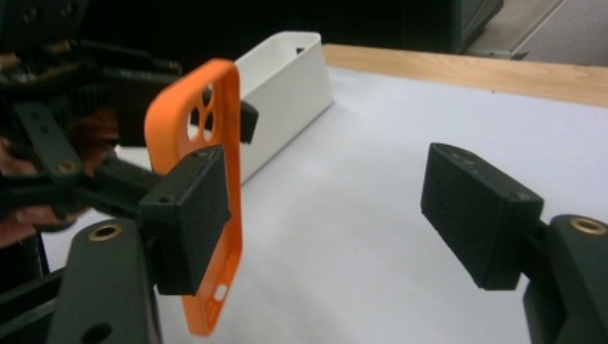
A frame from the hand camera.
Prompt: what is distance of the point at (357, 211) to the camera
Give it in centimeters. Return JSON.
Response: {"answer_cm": 30.2}

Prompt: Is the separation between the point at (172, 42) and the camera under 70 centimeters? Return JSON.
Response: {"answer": false}

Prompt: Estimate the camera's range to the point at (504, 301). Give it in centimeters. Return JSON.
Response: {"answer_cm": 20.7}

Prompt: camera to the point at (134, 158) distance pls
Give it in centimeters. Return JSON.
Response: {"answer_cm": 37.0}

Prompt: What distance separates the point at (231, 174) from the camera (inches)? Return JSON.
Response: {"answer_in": 7.5}

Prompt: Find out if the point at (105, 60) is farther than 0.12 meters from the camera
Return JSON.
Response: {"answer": true}

